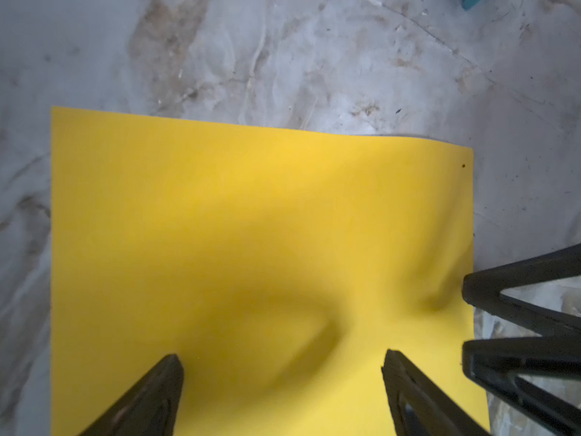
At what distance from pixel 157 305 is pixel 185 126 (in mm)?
67

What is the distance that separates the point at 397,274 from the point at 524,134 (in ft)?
0.384

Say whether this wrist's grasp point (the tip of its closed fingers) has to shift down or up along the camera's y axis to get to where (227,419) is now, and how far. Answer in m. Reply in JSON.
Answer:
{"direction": "down", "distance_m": 0.023}

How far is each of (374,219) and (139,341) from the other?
112mm

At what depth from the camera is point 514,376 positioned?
0.087m

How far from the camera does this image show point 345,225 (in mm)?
116

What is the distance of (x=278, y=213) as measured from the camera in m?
0.107

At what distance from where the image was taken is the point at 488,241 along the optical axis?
0.468 ft

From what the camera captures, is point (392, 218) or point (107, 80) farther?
point (392, 218)

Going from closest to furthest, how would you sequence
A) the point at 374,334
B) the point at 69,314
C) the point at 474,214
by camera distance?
the point at 69,314, the point at 374,334, the point at 474,214

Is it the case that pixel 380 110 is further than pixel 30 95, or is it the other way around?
pixel 380 110

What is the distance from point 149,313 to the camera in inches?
3.61

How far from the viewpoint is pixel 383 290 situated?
0.394 feet

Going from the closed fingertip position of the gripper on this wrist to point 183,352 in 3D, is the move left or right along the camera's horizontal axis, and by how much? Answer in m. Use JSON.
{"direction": "left", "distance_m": 0.038}

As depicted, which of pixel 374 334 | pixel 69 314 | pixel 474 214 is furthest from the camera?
pixel 474 214

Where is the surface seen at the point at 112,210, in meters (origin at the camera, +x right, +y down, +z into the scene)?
(-0.067, -0.002, 0.090)

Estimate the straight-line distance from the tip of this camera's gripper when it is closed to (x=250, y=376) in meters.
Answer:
0.018

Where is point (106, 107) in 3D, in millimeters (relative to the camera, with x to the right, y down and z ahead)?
(-70, -39, 92)

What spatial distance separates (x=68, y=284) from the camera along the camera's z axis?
0.085 meters

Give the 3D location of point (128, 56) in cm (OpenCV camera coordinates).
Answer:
(-6.3, -5.8, 9.5)

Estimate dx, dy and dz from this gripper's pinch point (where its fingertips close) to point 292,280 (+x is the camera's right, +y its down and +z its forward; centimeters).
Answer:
(0.5, -2.9, 1.6)

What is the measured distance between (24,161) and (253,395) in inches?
4.72

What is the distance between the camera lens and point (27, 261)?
0.269 feet

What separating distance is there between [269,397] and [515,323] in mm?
125

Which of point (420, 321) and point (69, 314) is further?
point (420, 321)

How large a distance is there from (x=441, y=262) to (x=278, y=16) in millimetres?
136

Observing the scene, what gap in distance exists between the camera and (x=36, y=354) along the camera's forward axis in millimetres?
81
